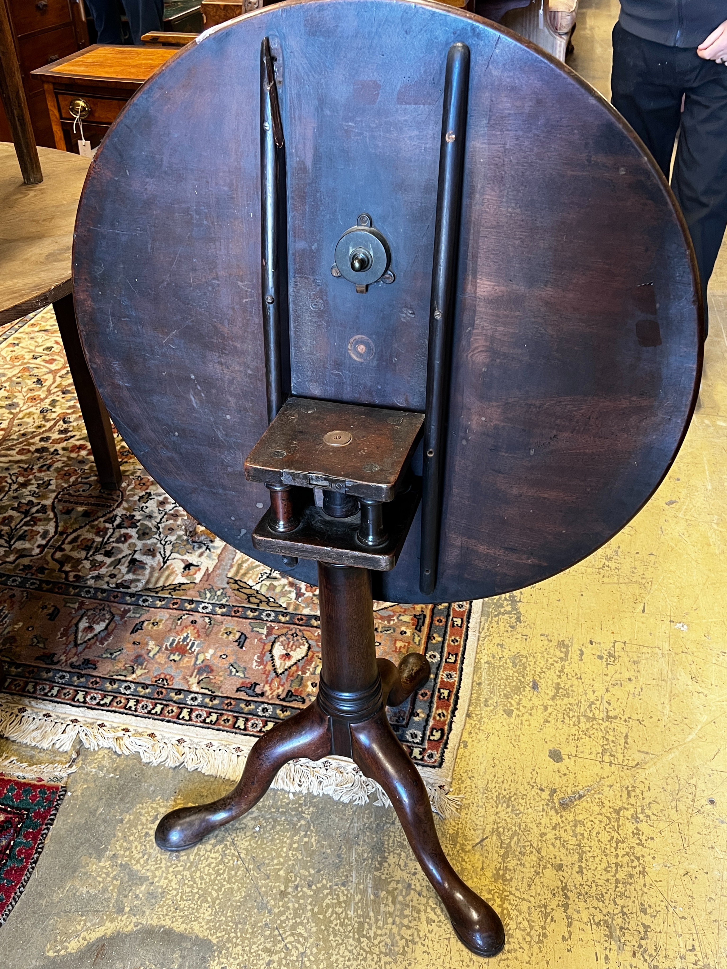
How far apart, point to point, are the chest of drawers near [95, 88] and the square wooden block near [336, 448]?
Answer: 1980 mm.
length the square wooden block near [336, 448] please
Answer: 224 mm.
